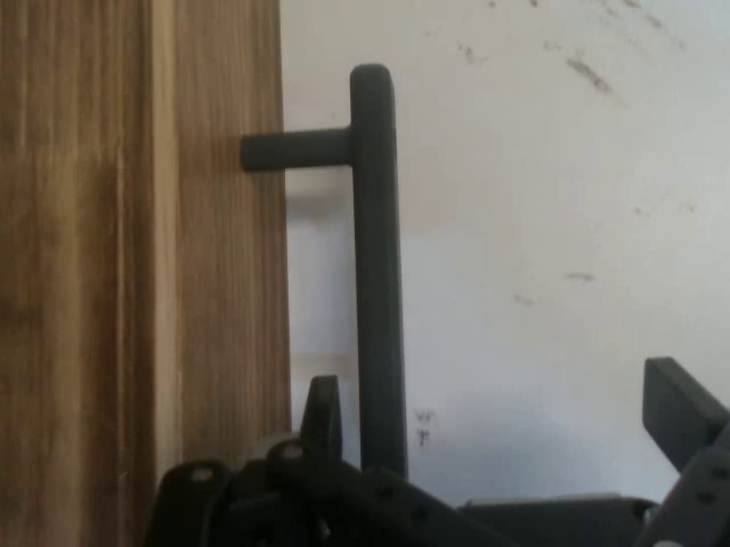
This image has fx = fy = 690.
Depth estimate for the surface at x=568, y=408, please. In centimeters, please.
28.6 cm

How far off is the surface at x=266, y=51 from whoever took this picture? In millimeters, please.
294 mm

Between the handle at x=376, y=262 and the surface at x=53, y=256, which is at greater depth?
the handle at x=376, y=262

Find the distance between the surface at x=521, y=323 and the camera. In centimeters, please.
29.3 cm

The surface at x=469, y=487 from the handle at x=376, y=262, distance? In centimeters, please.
11.5 cm

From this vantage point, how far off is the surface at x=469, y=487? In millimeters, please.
290 mm

